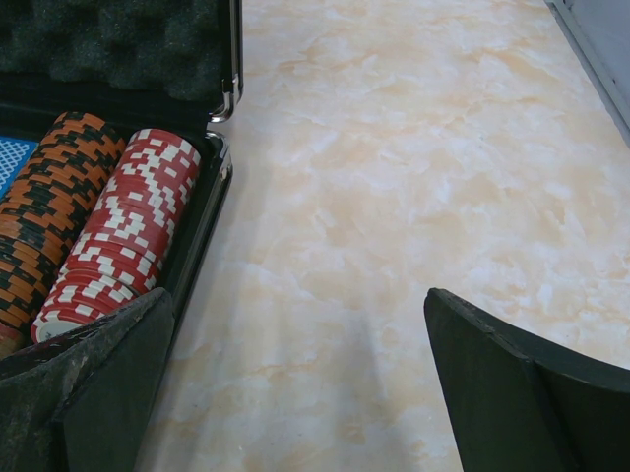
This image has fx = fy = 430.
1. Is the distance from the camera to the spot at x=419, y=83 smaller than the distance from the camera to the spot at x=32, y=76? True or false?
false
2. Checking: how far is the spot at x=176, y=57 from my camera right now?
0.220 metres
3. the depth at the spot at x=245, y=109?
0.294 metres
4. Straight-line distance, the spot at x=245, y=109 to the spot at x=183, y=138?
0.080 metres
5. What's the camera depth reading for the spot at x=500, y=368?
0.093 metres
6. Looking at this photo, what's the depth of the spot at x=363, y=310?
0.221 metres
